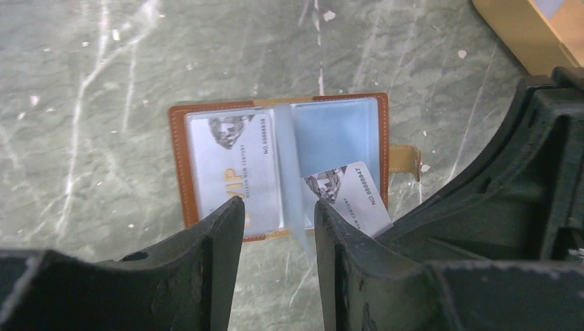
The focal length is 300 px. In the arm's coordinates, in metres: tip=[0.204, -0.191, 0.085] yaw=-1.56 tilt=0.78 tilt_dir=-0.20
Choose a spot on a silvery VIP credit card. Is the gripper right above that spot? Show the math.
Silvery VIP credit card: pixel (232, 151)
Spot straight below the gripper: (264, 179)
Error right in the image: about -0.022 m
Error up in the image: about 0.020 m
Image right, in the arm's axes = (cos(yaw), sin(yaw)) = (cos(-1.56), sin(-1.56)) = (0.011, -1.000)
Image up, in the arm's axes = (-sin(yaw), cos(yaw)) = (1.000, 0.011)
Move = error right * image right + error up * image up = -0.022 * (0.011, -1.000) + 0.020 * (1.000, 0.011) = (0.020, 0.022) m
Target = tip + move = (0.204, -0.191) + (0.020, 0.022) = (0.224, -0.169) m
Length of the move = sqrt(0.020^2 + 0.022^2) = 0.030 m
Lined up (within 0.02 m)? 0.030 >= 0.02, so no
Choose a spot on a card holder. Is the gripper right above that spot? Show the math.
Card holder: pixel (329, 130)
Spot straight below the gripper: (264, 179)
Error right in the image: about 0.046 m
Error up in the image: about 0.035 m
Image right, in the arm's axes = (cos(yaw), sin(yaw)) = (cos(-1.56), sin(-1.56)) = (0.011, -1.000)
Image up, in the arm's axes = (-sin(yaw), cos(yaw)) = (1.000, 0.011)
Move = error right * image right + error up * image up = 0.046 * (0.011, -1.000) + 0.035 * (1.000, 0.011) = (0.036, -0.046) m
Target = tip + move = (0.204, -0.191) + (0.036, -0.046) = (0.240, -0.237) m
Length of the move = sqrt(0.036^2 + (-0.046)^2) = 0.058 m
Lined up (within 0.02 m)? 0.058 >= 0.02, so no
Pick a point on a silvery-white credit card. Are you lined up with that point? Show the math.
Silvery-white credit card: pixel (343, 185)
Spot straight below the gripper: (264, 179)
Error right in the image: about 0.044 m
Error up in the image: about 0.003 m
Image right, in the arm's axes = (cos(yaw), sin(yaw)) = (cos(-1.56), sin(-1.56)) = (0.011, -1.000)
Image up, in the arm's axes = (-sin(yaw), cos(yaw)) = (1.000, 0.011)
Move = error right * image right + error up * image up = 0.044 * (0.011, -1.000) + 0.003 * (1.000, 0.011) = (0.003, -0.044) m
Target = tip + move = (0.204, -0.191) + (0.003, -0.044) = (0.207, -0.235) m
Length of the move = sqrt(0.003^2 + (-0.044)^2) = 0.044 m
Lined up (within 0.02 m)? 0.044 >= 0.02, so no
